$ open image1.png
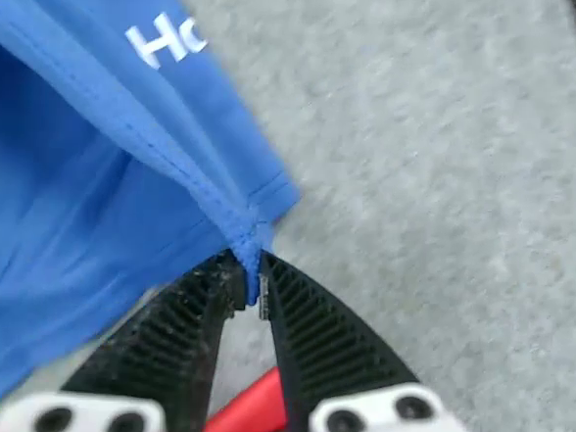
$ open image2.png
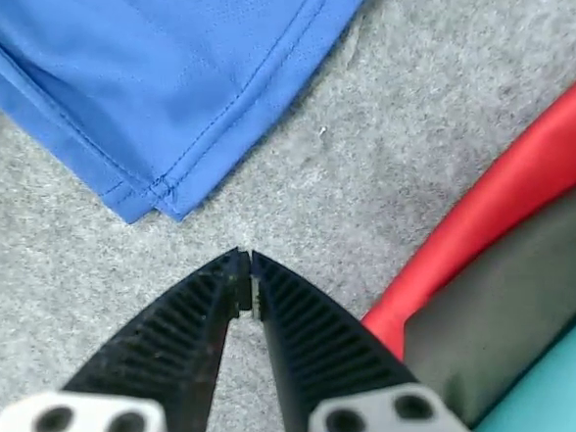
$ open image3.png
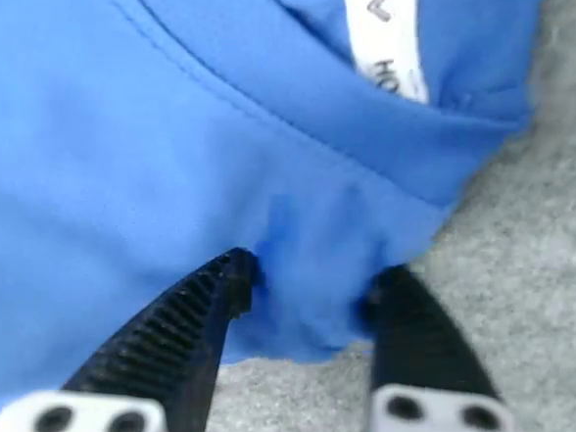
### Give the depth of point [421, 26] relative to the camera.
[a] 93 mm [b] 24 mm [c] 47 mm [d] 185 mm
[a] 93 mm

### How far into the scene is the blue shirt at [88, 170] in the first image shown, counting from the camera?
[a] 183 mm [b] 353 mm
[a] 183 mm

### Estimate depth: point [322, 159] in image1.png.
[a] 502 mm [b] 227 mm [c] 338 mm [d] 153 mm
[b] 227 mm

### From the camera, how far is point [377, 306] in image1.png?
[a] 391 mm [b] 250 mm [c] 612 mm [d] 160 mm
[b] 250 mm

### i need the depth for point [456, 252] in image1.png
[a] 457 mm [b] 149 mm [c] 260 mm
[c] 260 mm

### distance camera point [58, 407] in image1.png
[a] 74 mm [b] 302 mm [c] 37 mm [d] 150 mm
[a] 74 mm

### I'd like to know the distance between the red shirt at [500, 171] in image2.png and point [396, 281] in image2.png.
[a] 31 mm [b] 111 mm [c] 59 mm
[c] 59 mm

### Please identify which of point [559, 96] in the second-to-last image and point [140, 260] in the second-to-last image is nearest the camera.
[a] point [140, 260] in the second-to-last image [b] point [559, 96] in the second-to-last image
[b] point [559, 96] in the second-to-last image

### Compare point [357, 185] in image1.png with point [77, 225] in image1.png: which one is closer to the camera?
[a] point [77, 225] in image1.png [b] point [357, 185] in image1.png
[a] point [77, 225] in image1.png

